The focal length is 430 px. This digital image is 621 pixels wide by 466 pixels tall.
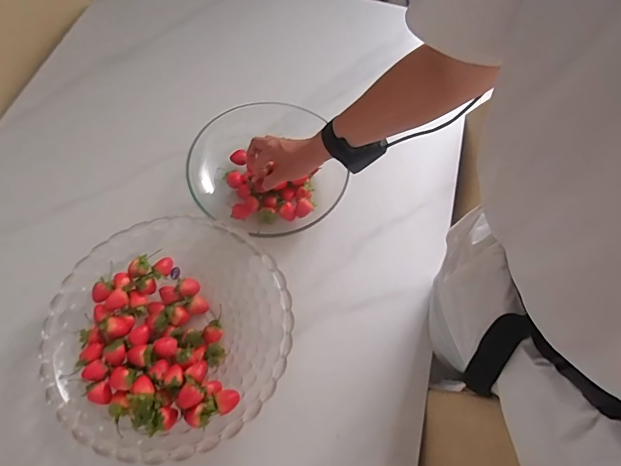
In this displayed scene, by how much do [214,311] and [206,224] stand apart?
0.472 ft

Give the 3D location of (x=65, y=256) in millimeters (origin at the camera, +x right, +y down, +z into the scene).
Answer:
(-443, 43, 776)

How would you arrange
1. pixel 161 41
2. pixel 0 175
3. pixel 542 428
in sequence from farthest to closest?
pixel 161 41
pixel 0 175
pixel 542 428

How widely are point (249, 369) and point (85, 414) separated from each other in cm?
22.0

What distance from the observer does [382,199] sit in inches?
31.76

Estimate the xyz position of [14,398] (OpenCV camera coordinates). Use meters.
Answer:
(-0.444, 0.249, 0.645)

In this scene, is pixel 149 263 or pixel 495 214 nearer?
pixel 495 214

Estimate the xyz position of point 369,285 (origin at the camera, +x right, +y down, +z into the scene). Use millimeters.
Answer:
(104, 92, 747)

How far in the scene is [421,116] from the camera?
1.737 ft

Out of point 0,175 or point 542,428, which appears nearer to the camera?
point 542,428

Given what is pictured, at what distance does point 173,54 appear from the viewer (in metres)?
1.013

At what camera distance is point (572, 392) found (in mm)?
369

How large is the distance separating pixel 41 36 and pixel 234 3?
1.496ft

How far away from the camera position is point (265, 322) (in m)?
0.658

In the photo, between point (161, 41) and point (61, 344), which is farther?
point (161, 41)

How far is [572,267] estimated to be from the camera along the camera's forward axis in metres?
0.285

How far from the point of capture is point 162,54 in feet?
3.315

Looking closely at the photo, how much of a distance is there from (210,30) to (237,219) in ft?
1.835

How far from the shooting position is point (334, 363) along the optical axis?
2.218ft

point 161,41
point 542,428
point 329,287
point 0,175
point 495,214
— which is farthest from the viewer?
point 161,41

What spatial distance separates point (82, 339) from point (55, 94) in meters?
0.591

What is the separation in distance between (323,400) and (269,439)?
0.095 metres

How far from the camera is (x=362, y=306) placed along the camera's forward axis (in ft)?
2.390
